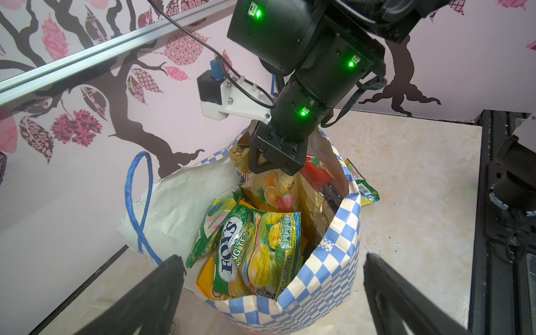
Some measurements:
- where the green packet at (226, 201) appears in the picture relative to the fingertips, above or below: above
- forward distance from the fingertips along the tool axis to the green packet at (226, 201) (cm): 20.9
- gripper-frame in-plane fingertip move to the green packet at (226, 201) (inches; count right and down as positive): -3.1, 5.0
